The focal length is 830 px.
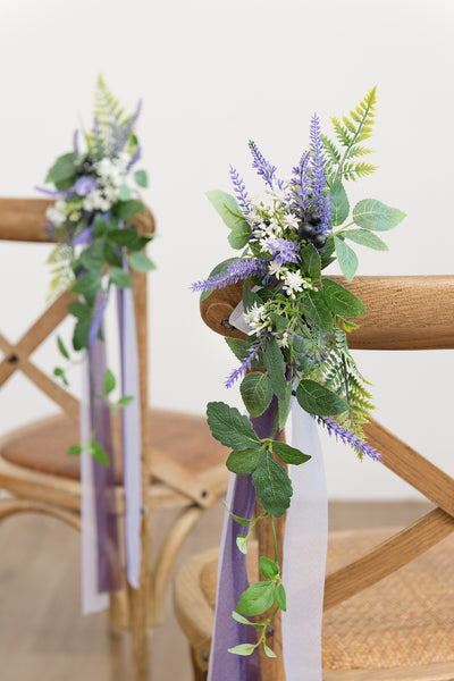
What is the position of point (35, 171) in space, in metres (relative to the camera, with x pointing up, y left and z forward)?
(0.63, 0.71, 3.09)

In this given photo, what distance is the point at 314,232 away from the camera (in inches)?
26.1

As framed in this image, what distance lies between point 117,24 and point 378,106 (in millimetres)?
990

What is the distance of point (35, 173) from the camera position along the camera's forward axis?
10.1 feet

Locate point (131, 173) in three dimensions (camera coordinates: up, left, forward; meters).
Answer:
(0.29, 0.16, 1.42)

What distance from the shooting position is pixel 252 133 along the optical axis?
314 centimetres

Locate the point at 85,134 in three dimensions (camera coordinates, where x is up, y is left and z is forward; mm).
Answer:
(350, 240, 1406)

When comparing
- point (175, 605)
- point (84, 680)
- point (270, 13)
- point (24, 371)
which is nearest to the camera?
point (175, 605)

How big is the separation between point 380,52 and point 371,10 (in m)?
0.15

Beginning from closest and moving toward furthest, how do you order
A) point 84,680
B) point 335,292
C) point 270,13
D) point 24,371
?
point 335,292
point 24,371
point 84,680
point 270,13

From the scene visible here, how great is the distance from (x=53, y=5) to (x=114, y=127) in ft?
6.09

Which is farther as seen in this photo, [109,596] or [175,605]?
[109,596]

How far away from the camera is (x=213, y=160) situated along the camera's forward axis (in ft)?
10.2

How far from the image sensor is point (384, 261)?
3.33 m

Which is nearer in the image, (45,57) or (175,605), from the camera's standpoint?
(175,605)

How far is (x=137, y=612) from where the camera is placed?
1.58m

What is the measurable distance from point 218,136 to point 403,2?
0.81 m

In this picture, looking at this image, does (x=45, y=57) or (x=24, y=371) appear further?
(x=45, y=57)

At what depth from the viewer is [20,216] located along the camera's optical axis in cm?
136

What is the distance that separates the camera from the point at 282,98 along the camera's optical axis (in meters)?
3.04

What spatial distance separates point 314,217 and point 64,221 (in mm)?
779

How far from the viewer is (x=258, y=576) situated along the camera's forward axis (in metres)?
0.97

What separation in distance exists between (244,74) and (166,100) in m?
0.30
